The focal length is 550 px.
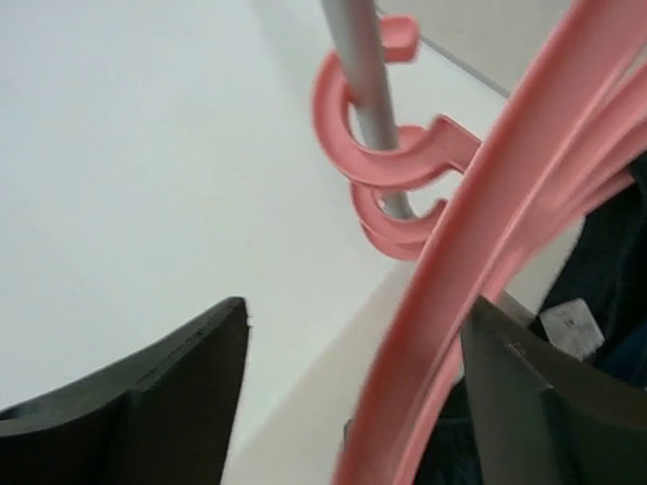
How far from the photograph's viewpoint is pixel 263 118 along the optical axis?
28.54 inches

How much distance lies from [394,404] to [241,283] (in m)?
0.529

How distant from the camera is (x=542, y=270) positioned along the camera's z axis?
520 millimetres

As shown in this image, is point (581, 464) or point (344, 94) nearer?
point (581, 464)

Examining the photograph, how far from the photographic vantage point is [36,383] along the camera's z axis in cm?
67.8

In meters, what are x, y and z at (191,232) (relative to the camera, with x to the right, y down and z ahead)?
(-0.162, -0.012, 0.693)

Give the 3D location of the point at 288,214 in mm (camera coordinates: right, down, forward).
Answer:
(-41, -33, 664)

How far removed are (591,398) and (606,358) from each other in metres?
0.285

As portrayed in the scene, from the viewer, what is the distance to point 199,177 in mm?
718

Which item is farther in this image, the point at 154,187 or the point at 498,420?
the point at 154,187

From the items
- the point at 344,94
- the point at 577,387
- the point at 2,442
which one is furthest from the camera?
the point at 344,94

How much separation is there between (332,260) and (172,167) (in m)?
0.265

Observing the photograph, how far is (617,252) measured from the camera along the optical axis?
372mm

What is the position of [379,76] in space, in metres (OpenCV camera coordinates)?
(0.025, -0.075, 0.244)

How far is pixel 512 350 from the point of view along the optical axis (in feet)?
0.318

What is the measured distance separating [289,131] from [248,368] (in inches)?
11.74

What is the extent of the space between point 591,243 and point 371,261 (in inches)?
10.11

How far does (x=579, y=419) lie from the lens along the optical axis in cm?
6.4

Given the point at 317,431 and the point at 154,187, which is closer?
the point at 317,431

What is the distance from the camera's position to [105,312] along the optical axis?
686 millimetres

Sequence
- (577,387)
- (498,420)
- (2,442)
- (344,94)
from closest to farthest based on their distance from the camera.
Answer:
1. (2,442)
2. (577,387)
3. (498,420)
4. (344,94)

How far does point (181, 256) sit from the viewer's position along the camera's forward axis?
685 millimetres

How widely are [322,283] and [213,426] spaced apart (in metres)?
0.490
